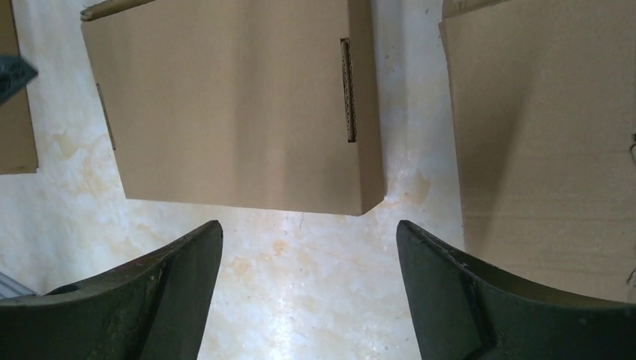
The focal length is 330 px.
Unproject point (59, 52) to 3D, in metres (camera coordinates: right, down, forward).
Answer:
(-0.238, -0.120, 0.295)

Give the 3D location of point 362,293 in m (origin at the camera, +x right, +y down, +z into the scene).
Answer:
(0.031, 0.077, 0.225)

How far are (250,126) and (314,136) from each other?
4.2cm

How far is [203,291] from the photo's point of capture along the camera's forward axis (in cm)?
12.2

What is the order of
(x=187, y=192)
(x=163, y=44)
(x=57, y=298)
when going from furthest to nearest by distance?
(x=187, y=192)
(x=163, y=44)
(x=57, y=298)

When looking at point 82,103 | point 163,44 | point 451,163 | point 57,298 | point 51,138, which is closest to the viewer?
point 57,298

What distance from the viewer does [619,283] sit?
0.129 metres

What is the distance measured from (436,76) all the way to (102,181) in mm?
320

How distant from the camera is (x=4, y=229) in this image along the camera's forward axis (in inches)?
17.65

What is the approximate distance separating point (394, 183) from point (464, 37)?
87mm

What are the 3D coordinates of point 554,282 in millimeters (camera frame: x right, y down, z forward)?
(103, 44, 140)

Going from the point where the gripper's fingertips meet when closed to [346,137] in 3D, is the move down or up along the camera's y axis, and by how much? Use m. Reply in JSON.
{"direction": "up", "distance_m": 0.043}

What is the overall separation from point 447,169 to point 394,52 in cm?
7.0

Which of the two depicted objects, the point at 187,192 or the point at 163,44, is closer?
the point at 163,44

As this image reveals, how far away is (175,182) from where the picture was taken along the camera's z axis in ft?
0.757

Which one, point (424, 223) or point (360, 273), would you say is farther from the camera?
point (360, 273)

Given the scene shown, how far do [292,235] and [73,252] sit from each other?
31.4cm

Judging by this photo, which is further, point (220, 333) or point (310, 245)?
point (220, 333)

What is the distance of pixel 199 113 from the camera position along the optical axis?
203 mm

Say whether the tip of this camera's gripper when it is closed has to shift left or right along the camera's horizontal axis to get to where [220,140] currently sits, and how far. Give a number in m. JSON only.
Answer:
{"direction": "left", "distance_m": 0.057}

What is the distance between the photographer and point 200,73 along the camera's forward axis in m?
0.194

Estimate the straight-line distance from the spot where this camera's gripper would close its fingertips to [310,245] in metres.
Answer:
0.088

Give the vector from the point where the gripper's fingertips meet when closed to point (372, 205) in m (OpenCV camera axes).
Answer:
(0.034, -0.008, 0.034)

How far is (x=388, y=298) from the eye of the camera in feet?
0.715

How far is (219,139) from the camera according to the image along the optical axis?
20.2 cm

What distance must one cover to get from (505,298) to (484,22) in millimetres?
111

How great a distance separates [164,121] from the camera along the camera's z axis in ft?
0.715
